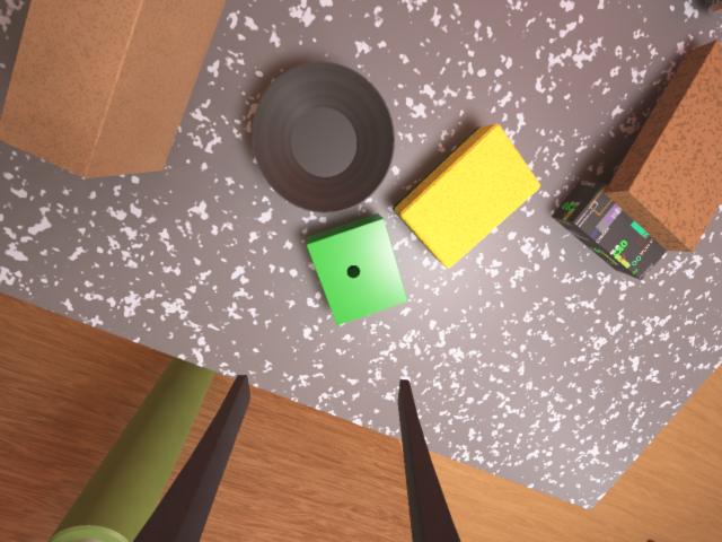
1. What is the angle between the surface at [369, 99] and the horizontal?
~43°.
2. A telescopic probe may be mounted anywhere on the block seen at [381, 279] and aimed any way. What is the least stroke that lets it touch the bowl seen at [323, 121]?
~17 mm.
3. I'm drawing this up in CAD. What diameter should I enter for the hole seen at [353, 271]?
~12 mm.
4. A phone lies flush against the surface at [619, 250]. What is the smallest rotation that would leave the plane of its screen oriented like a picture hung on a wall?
~90°.
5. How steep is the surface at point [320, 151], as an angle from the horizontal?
~0°.
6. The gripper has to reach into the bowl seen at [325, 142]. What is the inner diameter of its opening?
~111 mm.
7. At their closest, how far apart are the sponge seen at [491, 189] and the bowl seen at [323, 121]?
~28 mm.
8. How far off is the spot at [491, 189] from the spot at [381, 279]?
~124 mm.
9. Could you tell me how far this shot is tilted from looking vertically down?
~20°.
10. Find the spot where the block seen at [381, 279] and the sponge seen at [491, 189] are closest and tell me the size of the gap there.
~15 mm.
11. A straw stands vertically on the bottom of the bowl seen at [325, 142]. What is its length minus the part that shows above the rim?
~24 mm.
